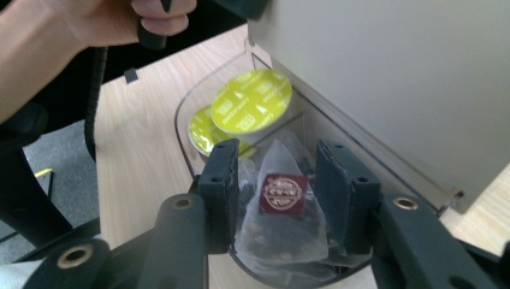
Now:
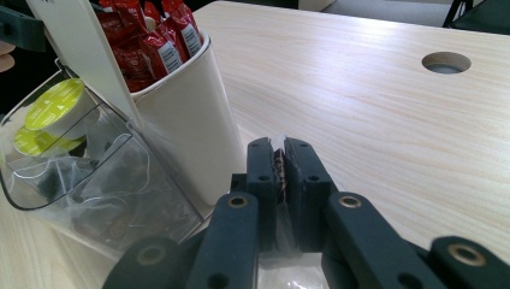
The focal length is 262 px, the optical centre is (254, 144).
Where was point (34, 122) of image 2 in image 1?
[225, 120]
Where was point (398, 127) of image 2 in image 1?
out of view
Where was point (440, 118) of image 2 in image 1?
out of view
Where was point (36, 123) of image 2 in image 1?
[229, 123]
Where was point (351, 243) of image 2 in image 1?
on the gripper
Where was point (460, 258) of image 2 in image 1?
on the gripper
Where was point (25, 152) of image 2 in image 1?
[202, 150]
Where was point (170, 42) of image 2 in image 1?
out of view
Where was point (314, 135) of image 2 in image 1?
out of view
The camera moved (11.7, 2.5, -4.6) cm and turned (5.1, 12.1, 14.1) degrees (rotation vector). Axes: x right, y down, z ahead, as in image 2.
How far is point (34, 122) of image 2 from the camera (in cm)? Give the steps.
Same point in image 1: (225, 120)
Lens distortion: small
Without the rotation = (225, 120) rotated by (-5.1, -12.1, -14.1) degrees = (165, 158)
Parallax in x = 165 - 34 = 131 px
Pixels from centre = 165 - 254 = -89 px
Depth = (focal length * move right - pixels from centre * move ahead) / parallax = (262 * 11.7 - (-89) * (-4.6)) / 131 = (3065.4 - 409.4) / 131 = 2656 / 131 = 20.3 cm
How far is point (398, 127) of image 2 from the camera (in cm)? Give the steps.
Same point in image 1: out of view, so can't triangulate
Estimated depth ~ 26.4 cm
